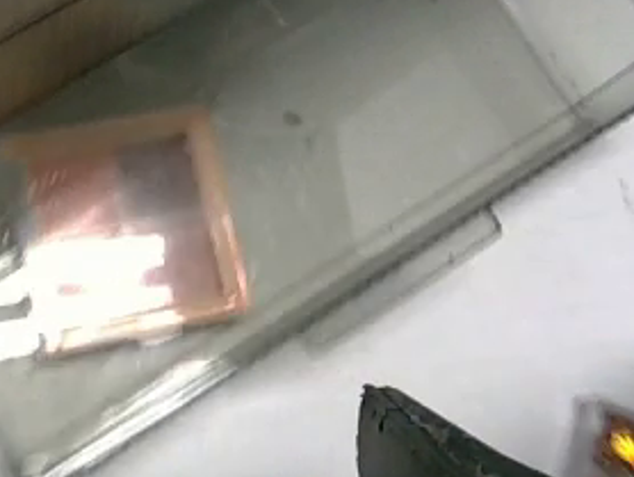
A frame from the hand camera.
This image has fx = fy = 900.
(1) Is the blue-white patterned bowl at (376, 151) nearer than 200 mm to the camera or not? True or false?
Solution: not in frame
